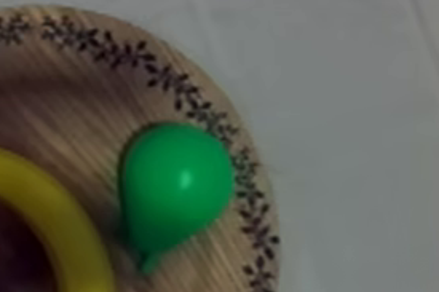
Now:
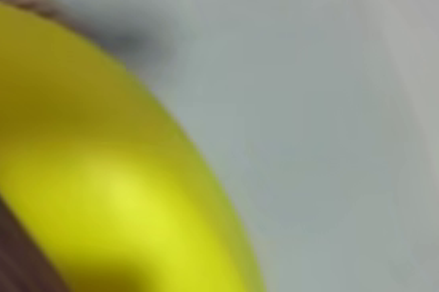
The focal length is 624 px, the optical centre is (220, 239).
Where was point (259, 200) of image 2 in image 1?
out of view
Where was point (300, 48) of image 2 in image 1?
[417, 165]
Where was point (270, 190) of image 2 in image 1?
[382, 285]
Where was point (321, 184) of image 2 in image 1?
[421, 283]
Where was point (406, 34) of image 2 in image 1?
out of view
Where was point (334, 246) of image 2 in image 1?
out of view
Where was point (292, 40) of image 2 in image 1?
[412, 158]
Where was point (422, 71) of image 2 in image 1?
out of view
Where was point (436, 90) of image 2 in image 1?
out of view
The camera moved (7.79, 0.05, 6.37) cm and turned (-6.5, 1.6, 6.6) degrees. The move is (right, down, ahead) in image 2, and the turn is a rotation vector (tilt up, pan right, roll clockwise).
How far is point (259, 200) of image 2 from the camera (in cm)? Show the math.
In image 1: out of view, so can't triangulate
Estimated depth ≈ 39.8 cm
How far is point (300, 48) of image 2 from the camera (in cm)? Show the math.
In image 1: (417, 165)
Lens distortion: too large to triangulate
Estimated depth ≈ 40.4 cm
